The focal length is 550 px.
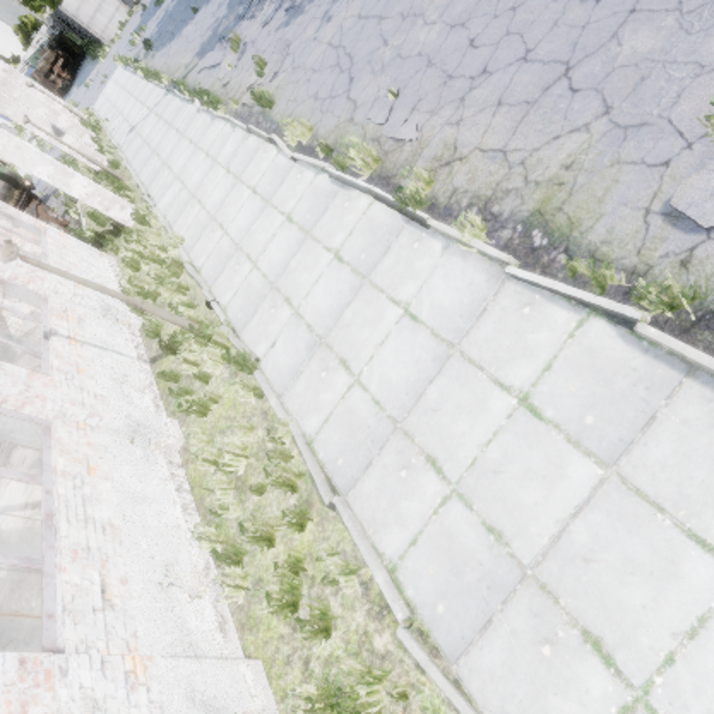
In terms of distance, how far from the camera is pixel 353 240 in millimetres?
7720

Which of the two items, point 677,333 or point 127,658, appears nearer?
point 677,333

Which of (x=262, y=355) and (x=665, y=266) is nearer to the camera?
(x=665, y=266)

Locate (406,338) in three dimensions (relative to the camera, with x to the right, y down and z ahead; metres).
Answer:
(0.57, -0.23, 6.20)

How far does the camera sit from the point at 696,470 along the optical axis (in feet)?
12.2

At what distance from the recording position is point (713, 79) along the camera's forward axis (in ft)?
15.4

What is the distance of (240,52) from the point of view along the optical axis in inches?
596

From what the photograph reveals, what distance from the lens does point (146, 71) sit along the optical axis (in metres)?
24.3

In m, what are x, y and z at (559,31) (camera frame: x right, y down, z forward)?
(2.44, -3.92, 6.35)

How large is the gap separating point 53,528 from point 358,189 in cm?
580

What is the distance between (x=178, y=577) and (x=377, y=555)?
262cm

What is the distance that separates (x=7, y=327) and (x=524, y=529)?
51.4ft

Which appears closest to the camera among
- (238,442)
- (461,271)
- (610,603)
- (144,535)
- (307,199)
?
(610,603)

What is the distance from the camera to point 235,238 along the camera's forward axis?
10.6m

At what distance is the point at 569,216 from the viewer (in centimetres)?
524

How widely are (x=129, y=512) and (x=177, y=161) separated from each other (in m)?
11.7

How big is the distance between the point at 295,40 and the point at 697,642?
13655 millimetres

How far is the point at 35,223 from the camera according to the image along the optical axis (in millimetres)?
14422

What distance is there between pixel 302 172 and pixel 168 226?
203 inches

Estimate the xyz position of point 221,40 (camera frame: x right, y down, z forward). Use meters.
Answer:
(-4.42, -10.43, 17.69)

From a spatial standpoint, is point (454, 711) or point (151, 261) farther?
point (151, 261)

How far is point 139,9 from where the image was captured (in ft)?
122

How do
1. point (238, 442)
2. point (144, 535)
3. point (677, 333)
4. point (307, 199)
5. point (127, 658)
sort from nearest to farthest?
point (677, 333) < point (127, 658) < point (144, 535) < point (238, 442) < point (307, 199)
